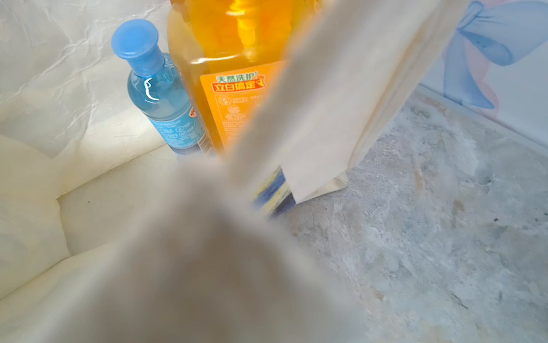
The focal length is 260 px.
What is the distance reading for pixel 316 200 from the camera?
29.0 centimetres

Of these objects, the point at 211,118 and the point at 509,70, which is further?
the point at 509,70

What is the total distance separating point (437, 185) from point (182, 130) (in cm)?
27.3

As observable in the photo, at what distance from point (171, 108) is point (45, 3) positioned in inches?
4.54

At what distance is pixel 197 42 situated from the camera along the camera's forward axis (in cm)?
13.4

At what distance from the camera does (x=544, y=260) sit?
0.272m

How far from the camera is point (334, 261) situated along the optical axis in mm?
268

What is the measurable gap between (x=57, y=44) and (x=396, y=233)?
0.355 meters

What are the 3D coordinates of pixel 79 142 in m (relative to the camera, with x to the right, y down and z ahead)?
(-0.221, -0.030, 0.268)

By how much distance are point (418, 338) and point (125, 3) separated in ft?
1.211

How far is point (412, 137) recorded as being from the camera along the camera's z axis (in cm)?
31.7

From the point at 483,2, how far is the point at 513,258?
9.18 inches

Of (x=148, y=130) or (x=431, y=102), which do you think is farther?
(x=431, y=102)

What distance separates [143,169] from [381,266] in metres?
0.284

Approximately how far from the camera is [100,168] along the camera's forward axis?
0.294 metres

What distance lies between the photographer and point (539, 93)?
0.299m

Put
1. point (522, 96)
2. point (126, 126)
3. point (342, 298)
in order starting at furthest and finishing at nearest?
1. point (522, 96)
2. point (126, 126)
3. point (342, 298)

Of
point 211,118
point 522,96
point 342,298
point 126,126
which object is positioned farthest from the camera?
point 522,96

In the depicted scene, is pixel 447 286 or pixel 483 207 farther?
pixel 483 207

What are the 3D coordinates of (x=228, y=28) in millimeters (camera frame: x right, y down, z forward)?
(-24, -70, 129)

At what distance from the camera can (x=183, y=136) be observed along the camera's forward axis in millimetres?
233

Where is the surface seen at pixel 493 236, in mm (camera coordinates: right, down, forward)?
(215, 60, 279)

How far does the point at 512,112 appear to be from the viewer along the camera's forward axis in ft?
1.074
